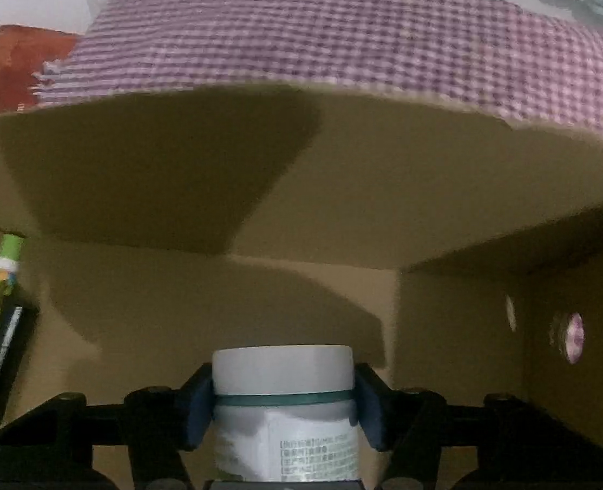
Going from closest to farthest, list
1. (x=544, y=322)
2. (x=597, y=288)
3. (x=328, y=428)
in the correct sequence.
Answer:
(x=328, y=428) < (x=597, y=288) < (x=544, y=322)

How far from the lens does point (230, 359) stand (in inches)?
4.22

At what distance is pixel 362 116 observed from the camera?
3.17 inches

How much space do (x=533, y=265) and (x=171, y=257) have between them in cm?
16.3

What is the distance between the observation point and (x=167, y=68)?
23.8cm

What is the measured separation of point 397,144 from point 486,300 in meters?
0.109

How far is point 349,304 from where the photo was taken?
173mm

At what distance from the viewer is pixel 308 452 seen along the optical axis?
0.317 ft

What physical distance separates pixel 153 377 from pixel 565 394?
0.182m

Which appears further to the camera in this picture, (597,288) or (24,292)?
(24,292)

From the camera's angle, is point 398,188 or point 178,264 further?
point 178,264

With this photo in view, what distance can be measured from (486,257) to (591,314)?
1.96 inches

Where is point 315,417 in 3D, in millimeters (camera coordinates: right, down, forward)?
(4, 45, 100)

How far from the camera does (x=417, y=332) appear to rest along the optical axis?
16.6 cm

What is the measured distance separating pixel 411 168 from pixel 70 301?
18.0 centimetres

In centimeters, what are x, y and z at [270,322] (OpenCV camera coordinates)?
(-1.4, 3.4, 17.4)

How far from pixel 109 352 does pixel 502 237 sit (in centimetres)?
17.8

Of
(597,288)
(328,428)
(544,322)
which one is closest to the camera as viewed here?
(328,428)

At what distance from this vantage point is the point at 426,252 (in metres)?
0.150

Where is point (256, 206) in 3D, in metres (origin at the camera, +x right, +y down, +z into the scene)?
(-0.014, -0.012, 0.131)

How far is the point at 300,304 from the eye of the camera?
176 millimetres

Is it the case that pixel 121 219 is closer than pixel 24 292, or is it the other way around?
pixel 121 219

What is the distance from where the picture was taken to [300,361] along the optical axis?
0.104m
